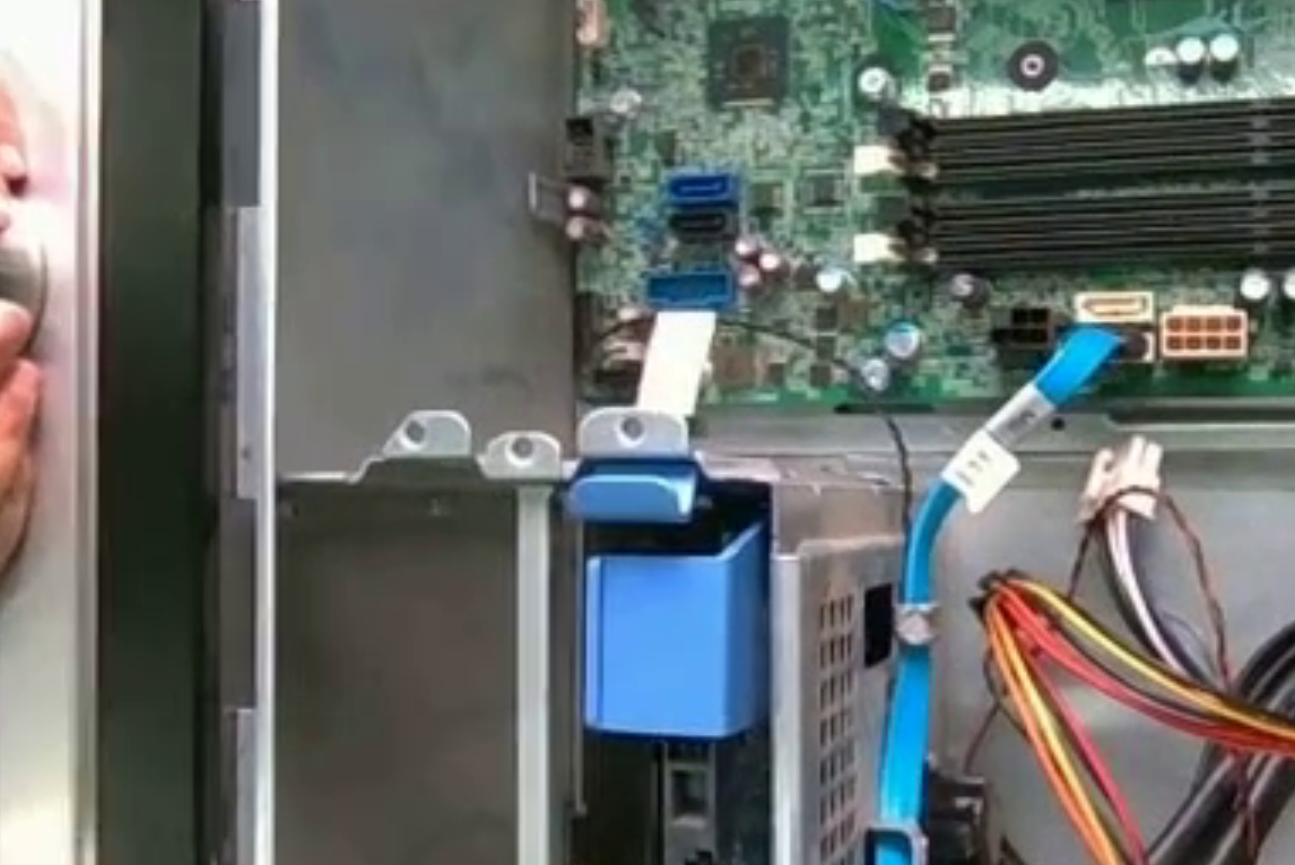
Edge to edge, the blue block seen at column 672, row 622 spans 3 centimetres.
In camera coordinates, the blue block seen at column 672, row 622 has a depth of 20 centimetres.
